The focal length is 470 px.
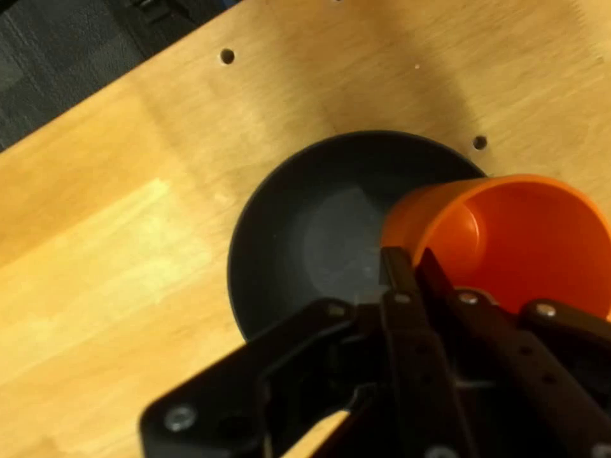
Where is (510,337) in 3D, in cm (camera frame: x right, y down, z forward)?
(4.5, 2.4, 10.0)

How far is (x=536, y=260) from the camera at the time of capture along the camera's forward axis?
0.212 meters

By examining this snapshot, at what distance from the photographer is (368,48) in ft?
0.994

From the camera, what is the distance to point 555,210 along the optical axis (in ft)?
0.630

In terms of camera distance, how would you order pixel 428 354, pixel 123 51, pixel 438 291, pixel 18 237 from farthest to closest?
1. pixel 123 51
2. pixel 18 237
3. pixel 438 291
4. pixel 428 354

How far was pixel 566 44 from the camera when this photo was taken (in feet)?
0.953

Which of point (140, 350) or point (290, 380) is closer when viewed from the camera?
point (290, 380)

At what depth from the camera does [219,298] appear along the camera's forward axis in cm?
35.7

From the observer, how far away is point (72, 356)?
382 millimetres

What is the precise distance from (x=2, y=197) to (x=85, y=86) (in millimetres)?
864

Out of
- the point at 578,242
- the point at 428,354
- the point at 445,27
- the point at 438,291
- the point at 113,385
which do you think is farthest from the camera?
the point at 113,385

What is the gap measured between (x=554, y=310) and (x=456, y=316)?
2.5cm

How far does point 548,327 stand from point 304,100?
0.783 feet

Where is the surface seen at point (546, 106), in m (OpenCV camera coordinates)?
(0.158, -0.081, 0.301)

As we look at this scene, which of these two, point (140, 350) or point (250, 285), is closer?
point (250, 285)

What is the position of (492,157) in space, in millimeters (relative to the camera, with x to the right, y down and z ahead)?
(127, -49, 312)

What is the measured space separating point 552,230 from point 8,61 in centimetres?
127.0

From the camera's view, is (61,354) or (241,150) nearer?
(241,150)

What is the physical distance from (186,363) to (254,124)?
195 millimetres

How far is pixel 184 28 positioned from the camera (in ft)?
3.466

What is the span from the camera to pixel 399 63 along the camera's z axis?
30.3 centimetres

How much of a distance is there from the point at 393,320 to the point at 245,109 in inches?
9.43

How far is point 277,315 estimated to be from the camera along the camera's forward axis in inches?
12.66
